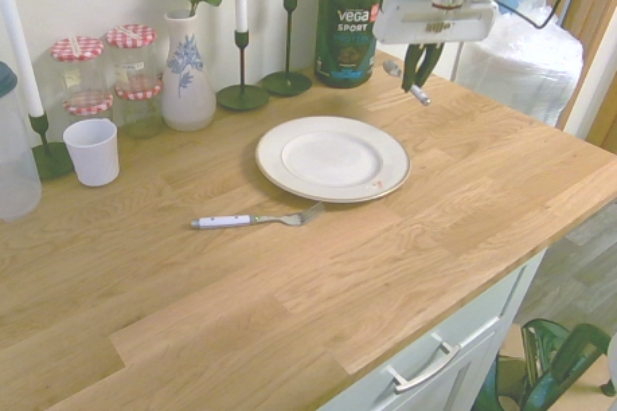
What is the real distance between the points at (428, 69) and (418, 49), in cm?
4.9
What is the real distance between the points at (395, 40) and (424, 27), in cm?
4.7
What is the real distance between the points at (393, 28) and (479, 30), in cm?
15.4
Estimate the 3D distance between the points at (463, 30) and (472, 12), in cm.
2.9
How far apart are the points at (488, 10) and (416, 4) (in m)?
0.128
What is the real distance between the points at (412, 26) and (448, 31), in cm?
6.8
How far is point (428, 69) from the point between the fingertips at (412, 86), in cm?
4.4
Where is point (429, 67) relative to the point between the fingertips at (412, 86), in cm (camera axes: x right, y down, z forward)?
1.8, -2.6, -3.5
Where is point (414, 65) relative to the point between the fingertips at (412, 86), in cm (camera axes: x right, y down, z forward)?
-1.1, -2.8, -4.4
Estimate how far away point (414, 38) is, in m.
0.842
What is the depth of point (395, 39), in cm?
83.7
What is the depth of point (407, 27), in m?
0.827
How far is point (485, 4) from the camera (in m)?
0.816
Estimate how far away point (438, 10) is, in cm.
80.6
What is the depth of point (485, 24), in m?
0.851
